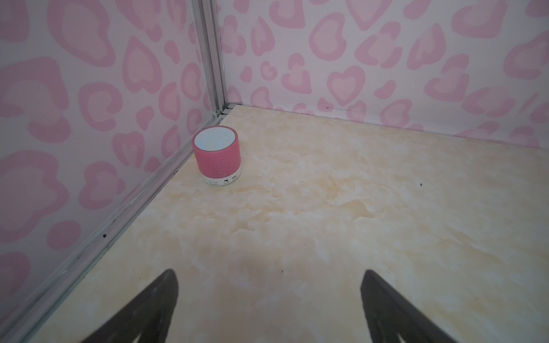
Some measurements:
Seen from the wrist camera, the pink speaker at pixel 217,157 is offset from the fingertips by 60mm to the left.
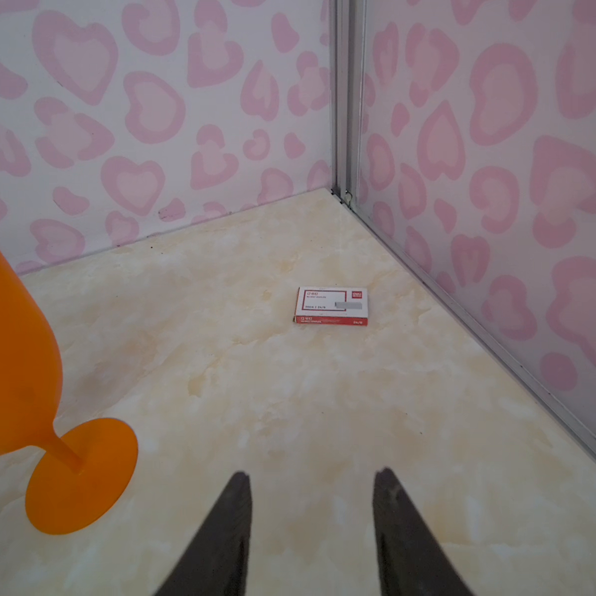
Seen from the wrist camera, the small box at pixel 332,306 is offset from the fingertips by 26mm to the right.
